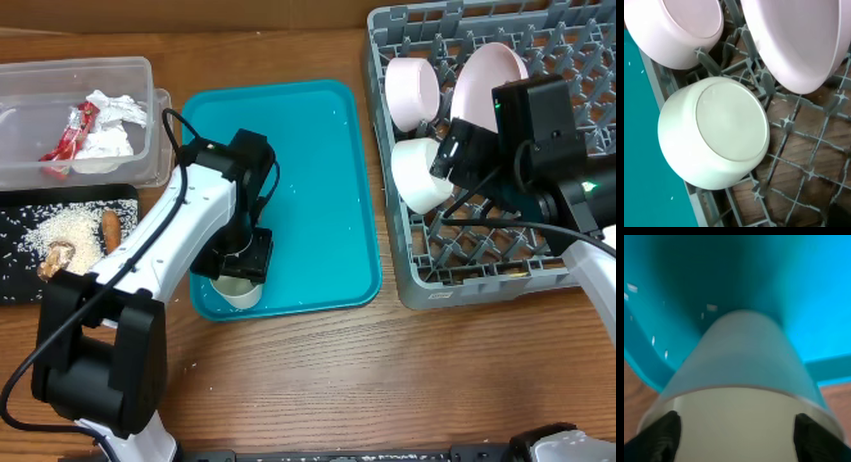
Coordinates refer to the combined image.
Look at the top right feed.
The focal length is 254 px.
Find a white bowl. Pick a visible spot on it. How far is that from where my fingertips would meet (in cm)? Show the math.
Where the fingertips would meet: pixel (713, 213), depth: about 9.5 cm
White bowl: pixel (713, 133), depth: about 22.5 cm
Ahead = object depth - fingertip depth = 22.5 - 9.5 = 13.0 cm
Right of the fingertips: about -0.1 cm
Down from the fingertips: about -2.3 cm
Straight-line distance = sqrt(ahead^2 + right^2 + down^2) = sqrt(13.0^2 + (-0.1)^2 + (-2.3)^2) = 13.2 cm
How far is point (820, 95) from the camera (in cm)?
31.4
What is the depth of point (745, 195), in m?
0.322
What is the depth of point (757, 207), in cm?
31.6
